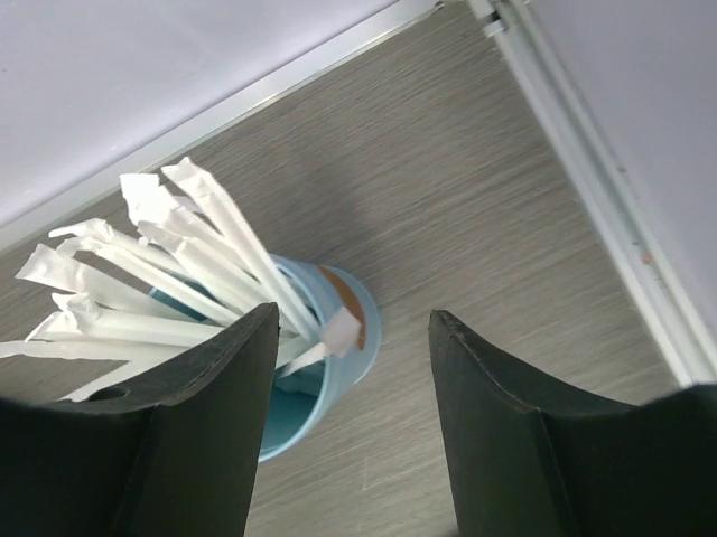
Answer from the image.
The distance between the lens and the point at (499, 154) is 34cm.
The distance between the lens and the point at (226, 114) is 39cm.
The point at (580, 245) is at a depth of 33cm.
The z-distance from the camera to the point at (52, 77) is 31cm.
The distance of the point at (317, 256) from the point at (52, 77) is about 23cm.
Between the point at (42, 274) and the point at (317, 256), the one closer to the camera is the point at (42, 274).
